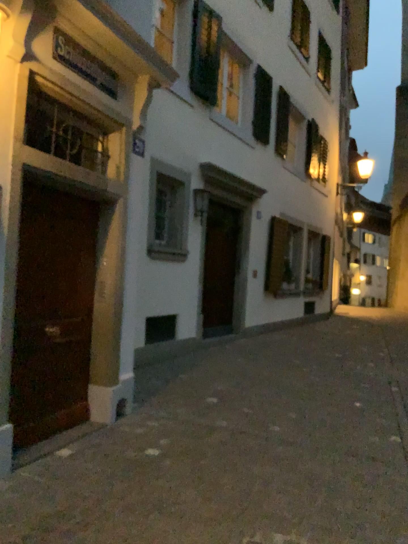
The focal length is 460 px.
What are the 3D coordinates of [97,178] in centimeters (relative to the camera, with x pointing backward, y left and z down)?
(-352, 81, -68)

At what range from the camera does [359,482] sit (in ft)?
9.84

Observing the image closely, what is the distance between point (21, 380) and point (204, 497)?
1370 mm

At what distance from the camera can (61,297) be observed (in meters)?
3.46

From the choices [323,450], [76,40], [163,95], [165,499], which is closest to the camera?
[165,499]

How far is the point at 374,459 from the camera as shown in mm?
3387

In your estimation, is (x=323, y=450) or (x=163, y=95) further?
(x=163, y=95)

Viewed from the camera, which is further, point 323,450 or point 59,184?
point 323,450

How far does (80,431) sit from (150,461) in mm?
754

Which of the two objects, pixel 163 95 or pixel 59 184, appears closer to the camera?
pixel 59 184

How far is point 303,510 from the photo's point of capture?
8.55 feet

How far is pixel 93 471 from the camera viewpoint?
287 cm

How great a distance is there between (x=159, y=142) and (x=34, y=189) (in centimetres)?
216

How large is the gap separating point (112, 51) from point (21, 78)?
3.17 feet

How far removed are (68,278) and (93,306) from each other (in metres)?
0.38

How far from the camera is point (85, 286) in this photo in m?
3.77

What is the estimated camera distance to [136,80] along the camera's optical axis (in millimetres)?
3785

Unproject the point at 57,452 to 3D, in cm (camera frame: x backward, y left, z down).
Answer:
(-311, 99, 127)

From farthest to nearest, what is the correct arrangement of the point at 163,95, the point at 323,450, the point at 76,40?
1. the point at 163,95
2. the point at 323,450
3. the point at 76,40

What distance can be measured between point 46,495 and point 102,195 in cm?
219

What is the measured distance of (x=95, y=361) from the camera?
3.77 metres

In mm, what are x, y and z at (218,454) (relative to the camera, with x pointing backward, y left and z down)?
(-3246, -112, 1341)

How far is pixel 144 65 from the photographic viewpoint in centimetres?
367
